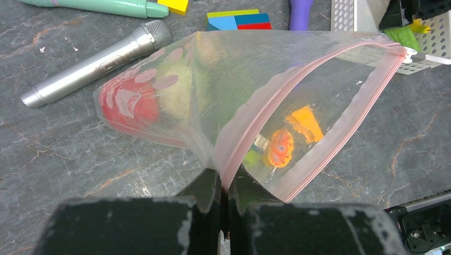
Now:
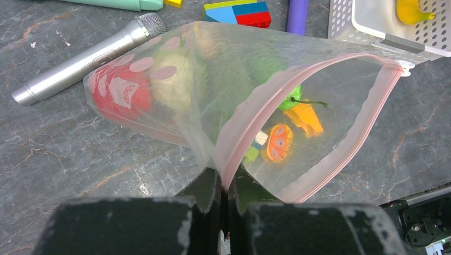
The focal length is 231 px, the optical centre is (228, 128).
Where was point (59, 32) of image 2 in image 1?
[68, 38]
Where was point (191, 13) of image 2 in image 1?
[196, 20]
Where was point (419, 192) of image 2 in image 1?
[418, 199]
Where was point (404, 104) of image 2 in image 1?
[403, 111]
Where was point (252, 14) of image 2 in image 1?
[254, 24]
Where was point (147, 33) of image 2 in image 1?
[153, 39]
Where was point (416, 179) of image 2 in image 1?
[415, 185]
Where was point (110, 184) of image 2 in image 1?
[113, 186]
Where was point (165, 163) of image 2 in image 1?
[168, 166]
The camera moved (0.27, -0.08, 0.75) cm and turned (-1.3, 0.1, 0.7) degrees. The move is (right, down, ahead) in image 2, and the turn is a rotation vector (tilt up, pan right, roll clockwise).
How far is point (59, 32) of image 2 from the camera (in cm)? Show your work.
In image 1: (68, 38)
Lens distortion: small
Without the rotation = (68, 38) rotated by (1.3, -0.1, -0.7) degrees = (65, 34)
Shift in x = 65 − 59 = 6 px, too small to triangulate
Estimated depth ≈ 36.0 cm
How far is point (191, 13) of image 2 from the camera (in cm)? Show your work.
In image 1: (196, 20)
Lens distortion: small
Without the rotation = (196, 20) rotated by (1.3, -0.1, -0.7) degrees = (194, 14)
Shift in x = 194 − 191 = 3 px, too small to triangulate
Estimated depth ≈ 40.8 cm
